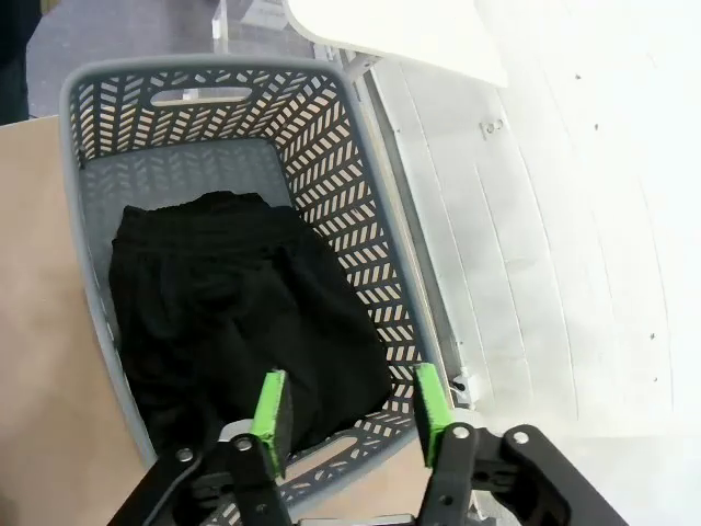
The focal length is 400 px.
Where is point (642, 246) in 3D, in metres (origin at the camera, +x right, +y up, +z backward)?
(0.951, 0.060, -1.041)

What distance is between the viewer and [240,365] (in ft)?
0.874

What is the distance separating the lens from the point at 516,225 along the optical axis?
1.403 m

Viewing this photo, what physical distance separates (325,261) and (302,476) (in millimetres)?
177

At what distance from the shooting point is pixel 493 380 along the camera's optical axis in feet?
5.352

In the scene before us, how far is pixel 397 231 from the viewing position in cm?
31.0

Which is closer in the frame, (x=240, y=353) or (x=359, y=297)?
(x=240, y=353)

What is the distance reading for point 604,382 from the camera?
48.02 inches

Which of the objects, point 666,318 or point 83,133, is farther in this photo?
point 666,318

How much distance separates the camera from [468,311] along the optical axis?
1.670 metres

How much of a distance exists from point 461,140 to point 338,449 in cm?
145.2

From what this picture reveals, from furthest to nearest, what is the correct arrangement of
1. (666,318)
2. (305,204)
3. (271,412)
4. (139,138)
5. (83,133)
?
(666,318), (305,204), (139,138), (83,133), (271,412)

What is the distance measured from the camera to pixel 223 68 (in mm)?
247

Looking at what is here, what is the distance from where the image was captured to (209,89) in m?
0.288

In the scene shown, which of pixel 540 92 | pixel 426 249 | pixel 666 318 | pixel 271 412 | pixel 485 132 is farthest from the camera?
pixel 426 249

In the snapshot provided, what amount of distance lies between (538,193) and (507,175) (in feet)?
0.464

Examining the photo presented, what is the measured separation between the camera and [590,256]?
1.195 metres

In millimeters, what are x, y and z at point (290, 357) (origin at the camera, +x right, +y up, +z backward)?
(-45, -71, -296)

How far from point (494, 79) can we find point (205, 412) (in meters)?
0.841

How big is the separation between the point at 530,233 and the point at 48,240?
4.726 feet

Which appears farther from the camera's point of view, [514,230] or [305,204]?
[514,230]

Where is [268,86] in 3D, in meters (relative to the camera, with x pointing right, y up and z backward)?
(-0.066, 0.144, -0.294)

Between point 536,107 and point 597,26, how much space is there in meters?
0.387
